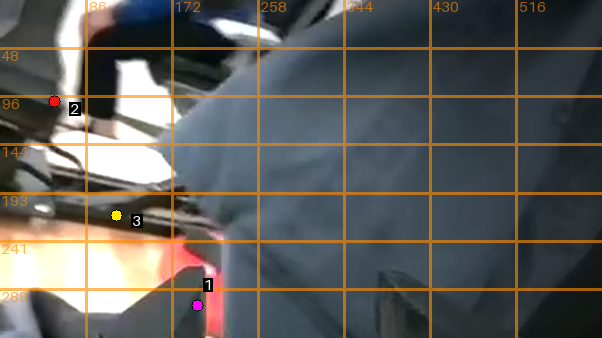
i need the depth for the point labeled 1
8.6 centimeters
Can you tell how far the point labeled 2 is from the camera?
47.5 centimeters
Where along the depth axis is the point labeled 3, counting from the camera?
59.7 centimeters
